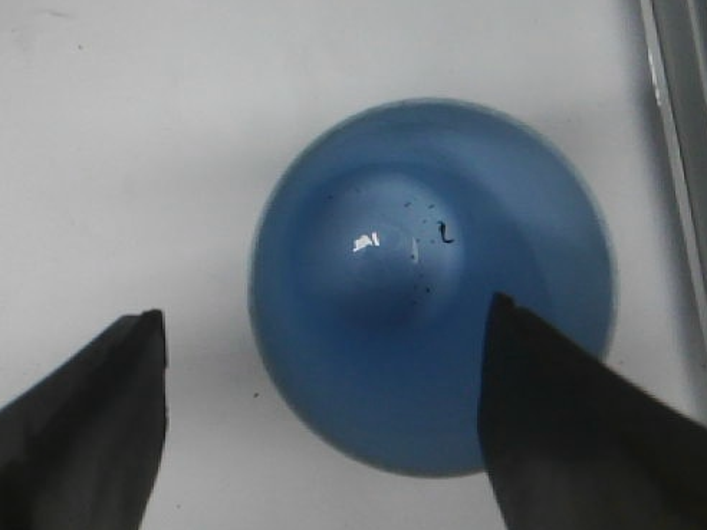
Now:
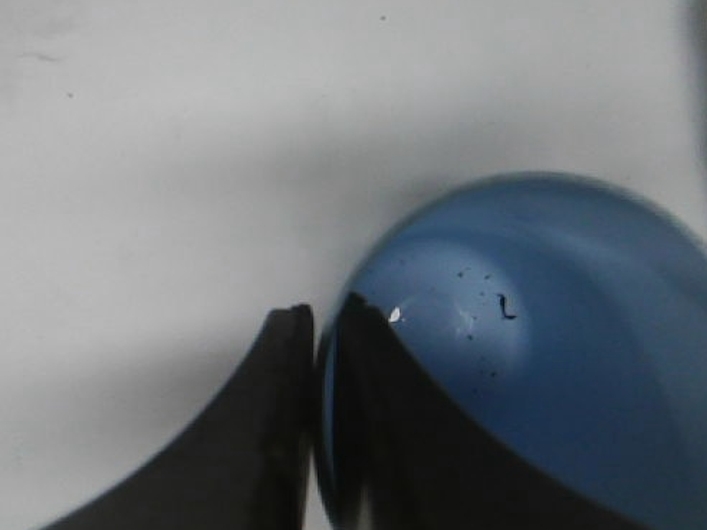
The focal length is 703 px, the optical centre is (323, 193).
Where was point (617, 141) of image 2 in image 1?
[559, 87]
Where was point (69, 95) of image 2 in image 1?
[80, 47]
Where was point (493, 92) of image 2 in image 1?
[451, 44]
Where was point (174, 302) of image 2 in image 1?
[174, 228]
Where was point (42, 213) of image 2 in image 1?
[57, 150]
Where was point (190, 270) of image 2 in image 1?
[188, 200]
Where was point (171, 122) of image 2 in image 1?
[170, 71]
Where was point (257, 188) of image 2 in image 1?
[246, 129]
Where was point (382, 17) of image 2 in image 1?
out of view
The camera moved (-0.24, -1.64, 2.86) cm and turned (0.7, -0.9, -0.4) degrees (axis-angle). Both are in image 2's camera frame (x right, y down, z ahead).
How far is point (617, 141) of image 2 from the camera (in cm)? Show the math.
Same point in image 1: (559, 87)
Lens distortion: small
Without the rotation = (559, 87) rotated by (-0.7, 0.9, 0.4) degrees = (572, 97)
Parallax in x = 572 - 617 = -45 px
Pixels from centre = 572 - 323 = 249 px
Depth = (focal length * move right - pixels from centre * move ahead) / parallax = (703 * (-0.24) - 249 * 2.86) / (-45) = (-168.72 - 712.14) / (-45) = -880.86 / (-45) = 19.6 cm
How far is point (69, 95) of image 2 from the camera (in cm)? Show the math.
Same point in image 1: (80, 47)
Lens distortion: small
Without the rotation = (80, 47) rotated by (-0.7, 0.9, 0.4) degrees = (94, 55)
Parallax in y = 55 - 95 = -40 px
Pixels from centre = 55 - 193 = -138 px
Depth = (focal length * move down - pixels from centre * move ahead) / parallax = (703 * (-1.64) - (-138) * 2.86) / (-40) = (-1152.92 - (-394.68)) / (-40) = -758.24 / (-40) = 19.0 cm
